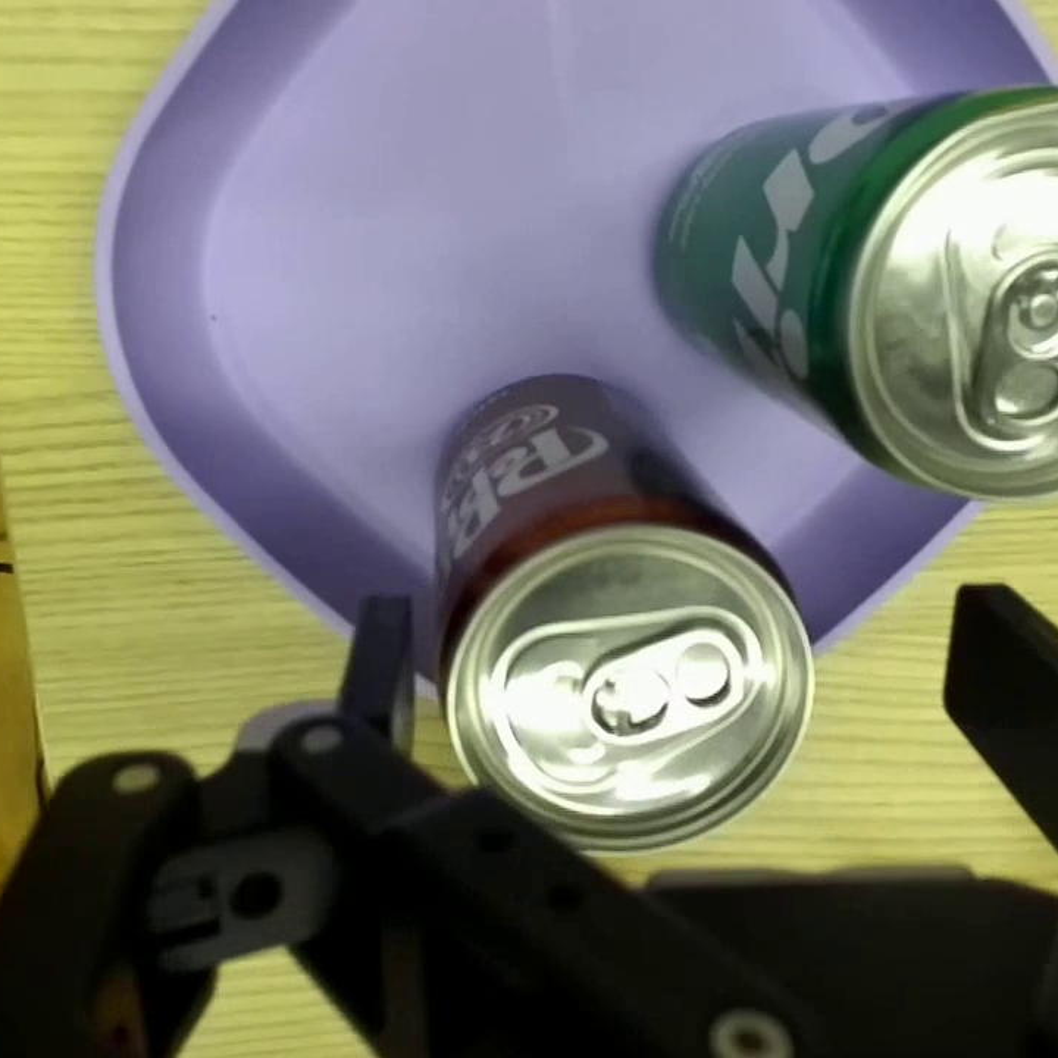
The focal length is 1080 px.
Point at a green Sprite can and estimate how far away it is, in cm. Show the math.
Location: (947, 259)
Endpoints: (928, 98), (973, 495)
Span in the image = √((973 - 928)² + (495 - 98)²) = 400 px
Physical span ≈ 5.4 cm
Depth = focal length × physical span / span in the image = 1080 × 5.4 / 400 = 14.6 cm
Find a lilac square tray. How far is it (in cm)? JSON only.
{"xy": [397, 166], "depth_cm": 23.3}
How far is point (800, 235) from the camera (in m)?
0.15
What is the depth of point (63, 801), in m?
0.11
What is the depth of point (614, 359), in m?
0.25
